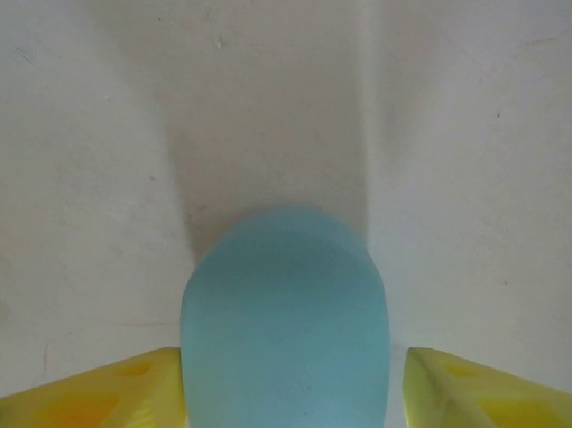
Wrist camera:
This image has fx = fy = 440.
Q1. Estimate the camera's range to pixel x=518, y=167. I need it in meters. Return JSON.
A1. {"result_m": 0.094}

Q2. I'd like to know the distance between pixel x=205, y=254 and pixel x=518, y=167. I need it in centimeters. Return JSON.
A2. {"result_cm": 6.9}

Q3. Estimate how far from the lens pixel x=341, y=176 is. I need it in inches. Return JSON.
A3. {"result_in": 3.9}

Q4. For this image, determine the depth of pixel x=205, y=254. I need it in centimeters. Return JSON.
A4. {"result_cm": 8.7}

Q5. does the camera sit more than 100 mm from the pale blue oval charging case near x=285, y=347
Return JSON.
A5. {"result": false}

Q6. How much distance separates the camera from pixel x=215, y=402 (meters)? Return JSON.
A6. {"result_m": 0.084}

